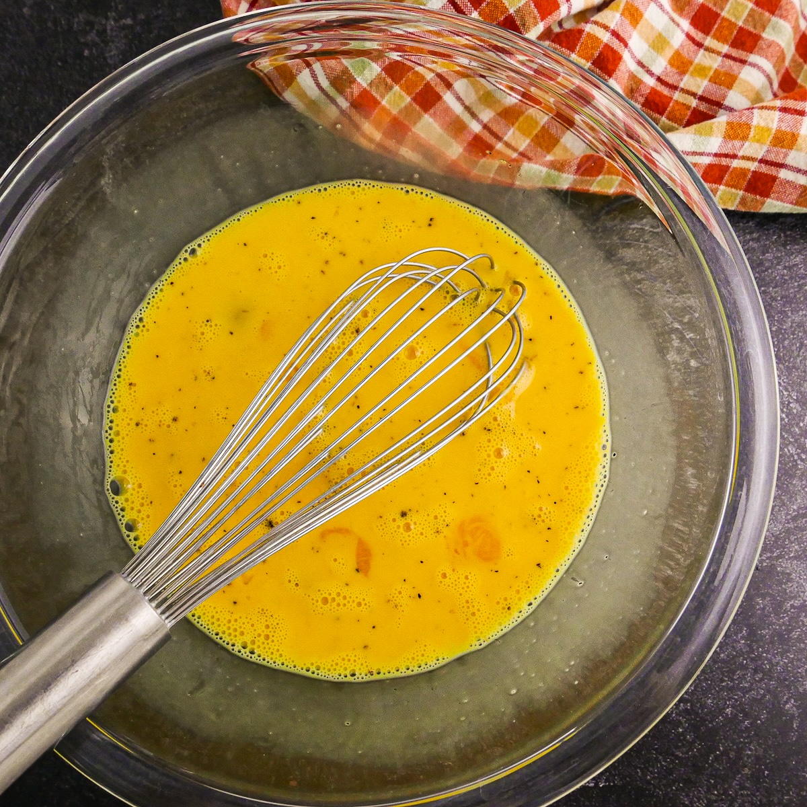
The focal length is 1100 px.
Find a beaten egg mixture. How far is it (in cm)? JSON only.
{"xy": [424, 519], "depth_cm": 37.8}
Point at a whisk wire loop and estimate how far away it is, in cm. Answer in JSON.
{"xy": [310, 413], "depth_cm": 33.1}
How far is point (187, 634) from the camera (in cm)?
38.2
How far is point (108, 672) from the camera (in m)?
0.291
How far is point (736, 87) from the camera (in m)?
0.379
